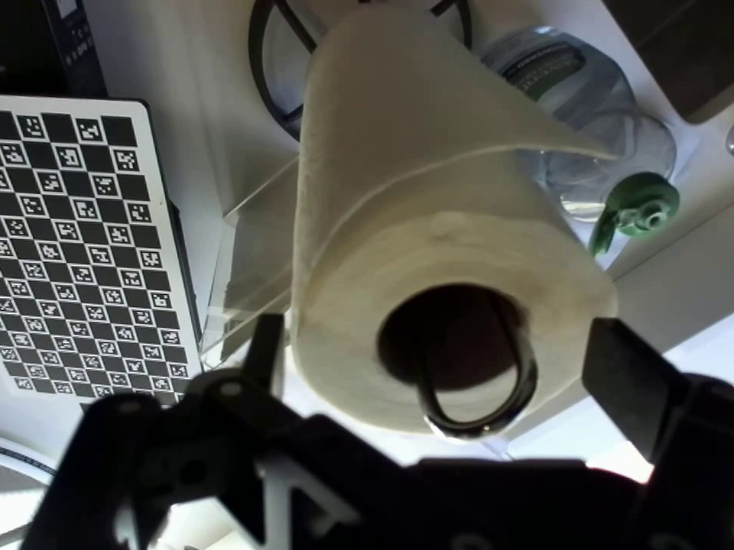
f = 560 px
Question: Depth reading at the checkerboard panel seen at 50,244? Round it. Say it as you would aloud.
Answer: Forty centimetres.

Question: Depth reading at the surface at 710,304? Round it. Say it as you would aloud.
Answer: Fifty-two centimetres.

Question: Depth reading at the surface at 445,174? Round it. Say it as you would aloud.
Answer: Fifteen centimetres.

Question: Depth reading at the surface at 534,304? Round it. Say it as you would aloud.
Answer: Sixteen centimetres.

